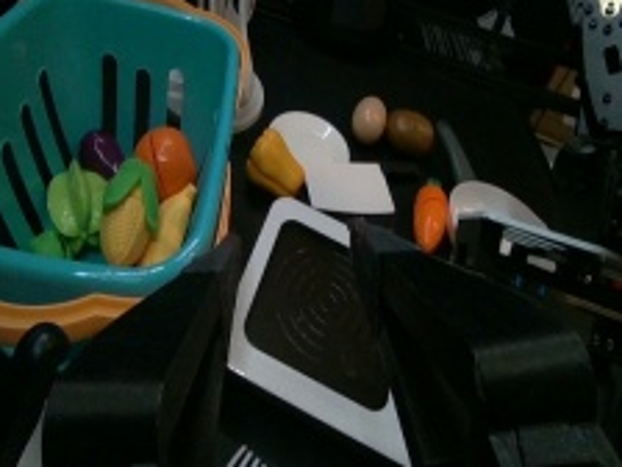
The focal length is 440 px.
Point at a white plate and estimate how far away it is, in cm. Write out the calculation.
Location: (306, 137)
Opposite edges: (287, 115), (332, 160)
Size in pixels = sqrt((332 - 287)**2 + (160 - 115)**2) = 64 px
Real size ~ 7.5 cm
Distance = focal length * real size / size in pixels = 440 * 7.5 / 64 = 51.6 cm
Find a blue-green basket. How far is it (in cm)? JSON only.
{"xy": [65, 62], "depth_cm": 38.3}
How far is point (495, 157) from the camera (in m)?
0.631
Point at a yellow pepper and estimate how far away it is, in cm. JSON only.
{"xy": [273, 165], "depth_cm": 44.3}
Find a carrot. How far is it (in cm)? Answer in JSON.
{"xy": [431, 204], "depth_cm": 47.9}
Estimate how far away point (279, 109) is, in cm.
57.5
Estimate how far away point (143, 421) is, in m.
0.069
